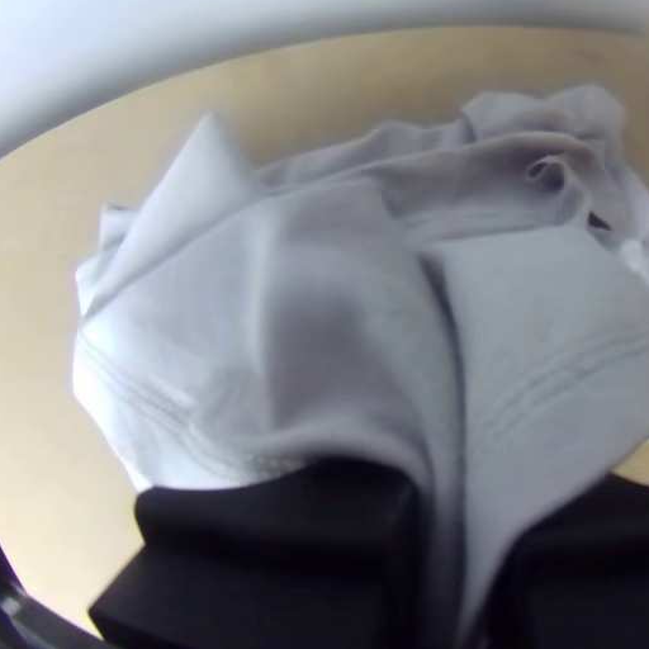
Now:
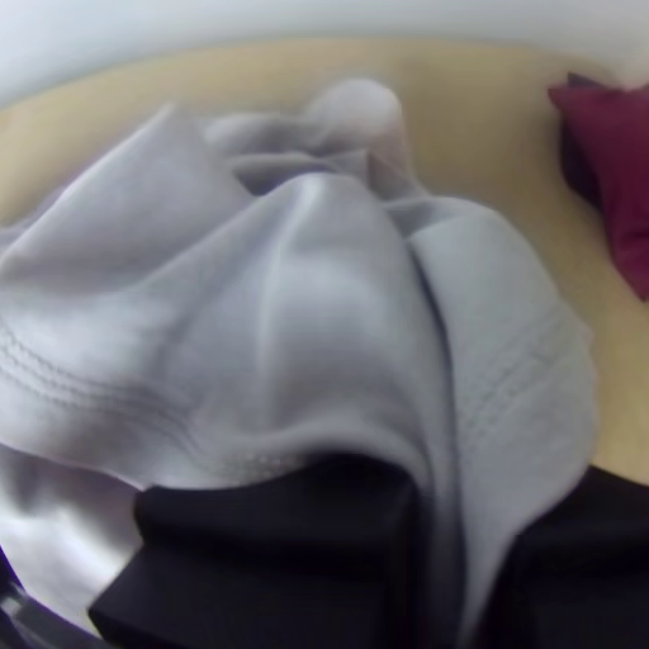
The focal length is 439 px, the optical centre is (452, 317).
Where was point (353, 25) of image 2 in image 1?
[516, 5]
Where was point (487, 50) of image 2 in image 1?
[627, 40]
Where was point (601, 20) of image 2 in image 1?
out of view
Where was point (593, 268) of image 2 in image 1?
out of view
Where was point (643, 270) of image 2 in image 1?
out of view
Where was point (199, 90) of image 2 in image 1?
[456, 59]
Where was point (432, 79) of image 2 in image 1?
[601, 66]
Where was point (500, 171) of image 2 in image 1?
out of view
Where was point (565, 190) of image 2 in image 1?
out of view
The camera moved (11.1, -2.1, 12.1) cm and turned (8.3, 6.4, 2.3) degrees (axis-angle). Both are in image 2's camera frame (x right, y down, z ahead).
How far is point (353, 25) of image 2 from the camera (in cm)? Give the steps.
In image 1: (516, 5)
Lens distortion: too large to triangulate
Depth ≈ 35.8 cm
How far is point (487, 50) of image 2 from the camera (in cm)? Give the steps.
In image 1: (627, 40)
Lens distortion: too large to triangulate
Depth ≈ 34.9 cm
